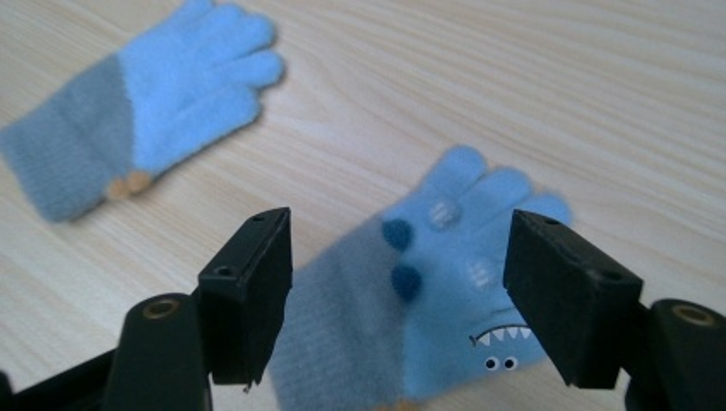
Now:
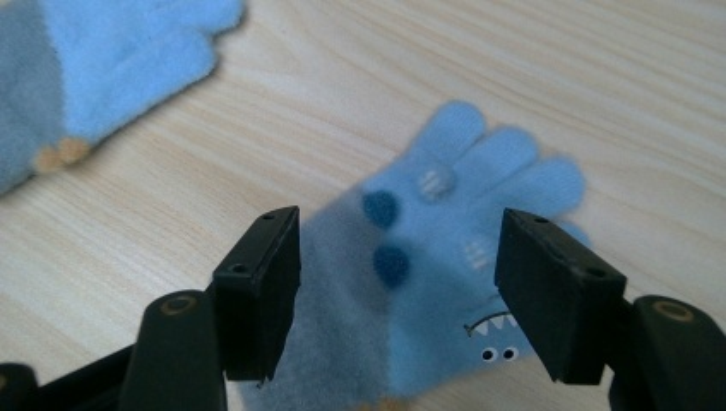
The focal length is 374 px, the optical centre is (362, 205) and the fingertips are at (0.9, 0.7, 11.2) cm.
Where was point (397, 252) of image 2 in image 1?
[412, 270]
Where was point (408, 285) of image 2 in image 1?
[420, 299]
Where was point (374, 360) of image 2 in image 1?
[391, 365]
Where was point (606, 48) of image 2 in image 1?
[587, 104]
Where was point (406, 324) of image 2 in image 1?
[419, 334]
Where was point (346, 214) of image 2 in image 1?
[368, 238]
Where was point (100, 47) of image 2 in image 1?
[166, 98]
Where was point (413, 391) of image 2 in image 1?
[425, 394]
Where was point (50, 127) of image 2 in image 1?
[122, 162]
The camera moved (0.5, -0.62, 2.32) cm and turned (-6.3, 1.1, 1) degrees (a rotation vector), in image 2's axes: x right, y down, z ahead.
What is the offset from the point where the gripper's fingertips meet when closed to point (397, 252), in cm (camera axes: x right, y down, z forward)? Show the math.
Same point in image 1: (412, 270)
Lens distortion: small
With the camera's turn undone = (412, 270) rotated by (6.3, -1.1, -1) degrees = (405, 227)
Disparity in y = 227 - 252 = -25 px
Pixels from centre = 227 - 205 = 22 px
Depth = (focal length * move down - pixels from centre * move ahead) / disparity = (374 * (-0.62) - 22 * 2.32) / (-25) = (-231.88 - 51.04) / (-25) = -282.92 / (-25) = 11.3 cm
Right of the camera = (x - centre x) * depth / focal length = (397 - 362) * 11.3 / 374 = 1.1 cm
Down from the camera = (y - centre y) * depth / focal length = (252 - 205) * 11.3 / 374 = 1.4 cm
Offset = (right, down, depth) - fingertips = (1.1, 1.4, 11.3) - (0.9, 0.7, 11.2) = (0.2, 0.7, 0.1) cm
Between the fingers? yes
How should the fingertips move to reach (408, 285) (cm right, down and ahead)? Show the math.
Same point in image 1: (420, 299)
Lens distortion: small
With the camera's turn undone = (420, 299) rotated by (6.3, -1.1, -1) degrees = (413, 255)
Disparity in y = 255 - 285 = -30 px
Pixels from centre = 255 - 205 = 50 px
Depth = (focal length * move down - pixels from centre * move ahead) / disparity = (374 * (-0.62) - 50 * 2.32) / (-30) = (-231.88 - 116) / (-30) = -347.88 / (-30) = 11.6 cm
Right of the camera = (x - centre x) * depth / focal length = (408 - 362) * 11.6 / 374 = 1.4 cm
Down from the camera = (y - centre y) * depth / focal length = (285 - 205) * 11.6 / 374 = 2.5 cm
Offset = (right, down, depth) - fingertips = (1.4, 2.5, 11.6) - (0.9, 0.7, 11.2) = (0.5, 1.8, 0.4) cm
Between the fingers? no
